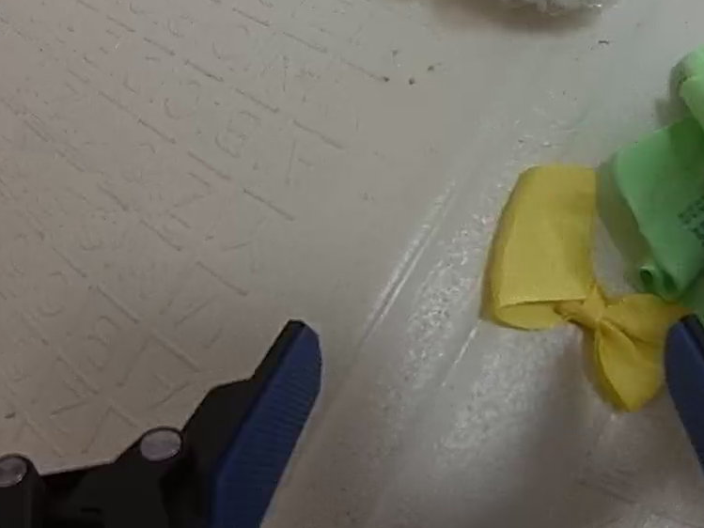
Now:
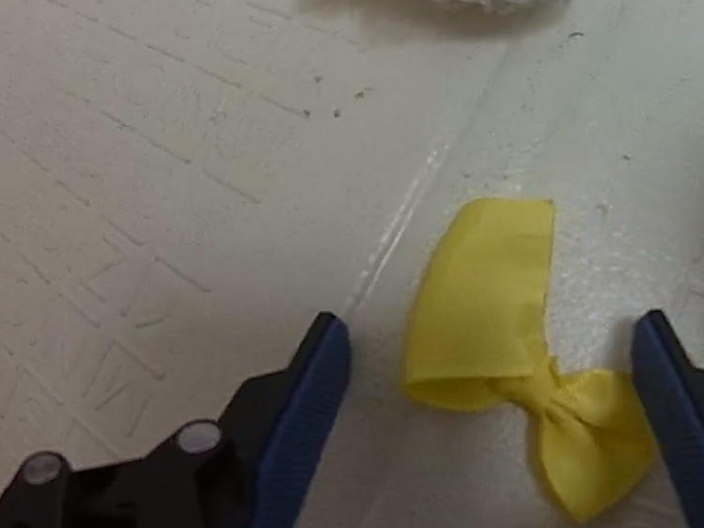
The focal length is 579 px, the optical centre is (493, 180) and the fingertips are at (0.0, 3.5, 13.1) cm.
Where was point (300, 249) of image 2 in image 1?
[380, 190]
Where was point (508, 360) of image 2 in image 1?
[565, 288]
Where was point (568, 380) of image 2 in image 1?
[614, 302]
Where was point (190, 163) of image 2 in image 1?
[279, 113]
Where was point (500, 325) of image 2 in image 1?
[556, 261]
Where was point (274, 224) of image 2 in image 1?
[357, 168]
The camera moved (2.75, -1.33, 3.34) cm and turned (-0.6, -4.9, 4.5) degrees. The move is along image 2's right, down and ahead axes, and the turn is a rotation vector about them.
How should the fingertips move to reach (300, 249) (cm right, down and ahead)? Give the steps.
Same point in image 1: (380, 190)
Lens distortion: small
Without the rotation = (380, 190) rotated by (0.6, 4.9, -4.5) degrees = (432, 191)
Disparity in x = 432 - 300 = 132 px
Pixels from centre = 432 - 493 = -61 px
Depth = (focal length * move right - pixels from centre * move ahead) / disparity = (579 * 2.75 - (-61) * 3.34) / 132 = (1592.25 - (-203.74)) / 132 = 1795.99 / 132 = 13.6 cm
Right of the camera: about -4.8 cm
Down from the camera: about 1.7 cm
From the fingertips = (right, down, depth) - fingertips = (-4.8, 1.7, 13.6) - (0.0, 3.5, 13.1) = (-4.8, -1.8, 0.5) cm
If I closed now, would that point be between the fingertips? maybe
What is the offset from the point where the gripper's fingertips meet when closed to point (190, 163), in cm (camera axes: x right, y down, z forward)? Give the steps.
Same point in image 1: (279, 113)
Lens distortion: too large to triangulate
Depth: about 13.6 cm
Right of the camera: about -7.9 cm
Down from the camera: about -0.4 cm
From the fingertips = (right, down, depth) - fingertips = (-7.9, -0.4, 13.6) - (0.0, 3.5, 13.1) = (-7.9, -3.9, 0.5) cm
If I closed now, would that point be between the fingertips? no
